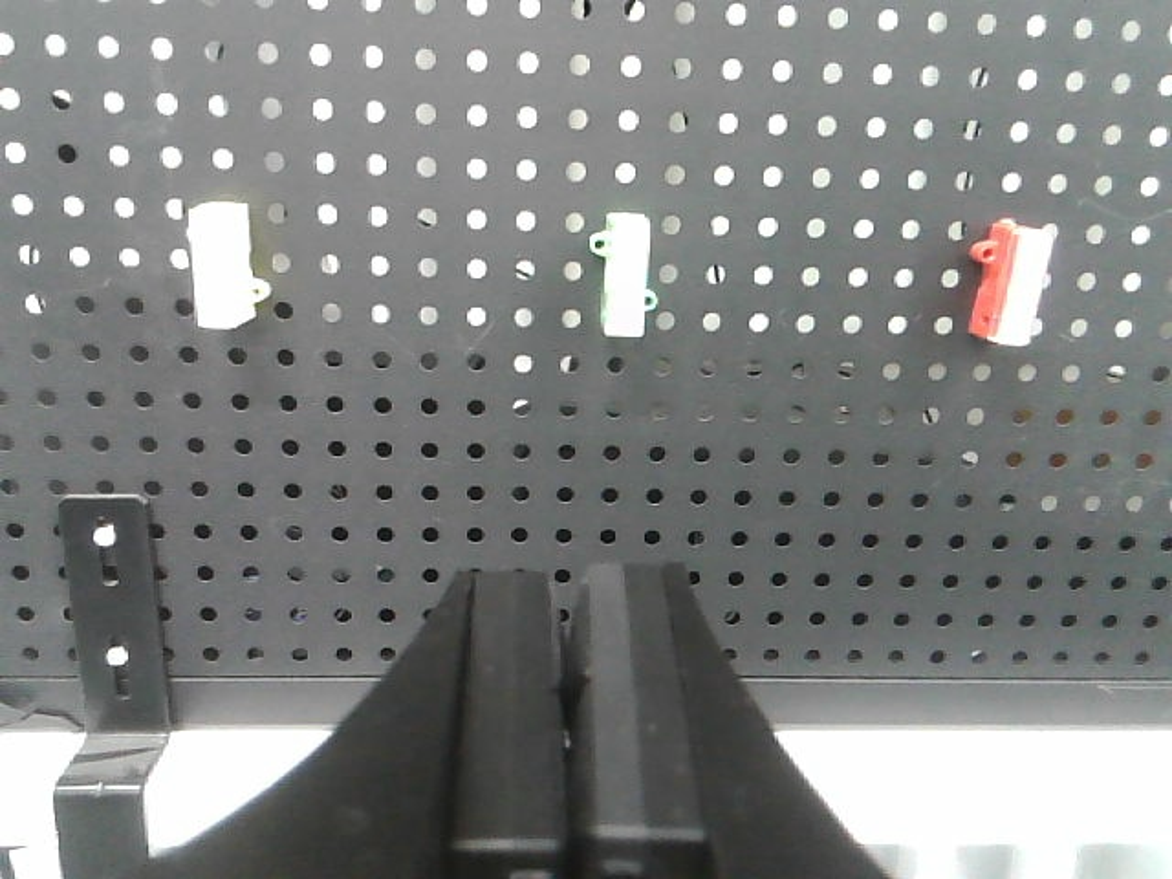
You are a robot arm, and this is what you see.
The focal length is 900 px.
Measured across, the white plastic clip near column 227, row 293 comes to nineteen millimetres.
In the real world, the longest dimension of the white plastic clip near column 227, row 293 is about thirty-eight millimetres.
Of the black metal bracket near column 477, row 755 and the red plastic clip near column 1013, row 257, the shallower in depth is the black metal bracket.
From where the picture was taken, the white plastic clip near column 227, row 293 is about two hundred seventy-seven millimetres away.
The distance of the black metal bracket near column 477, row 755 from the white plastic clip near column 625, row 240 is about two hundred nineteen millimetres.
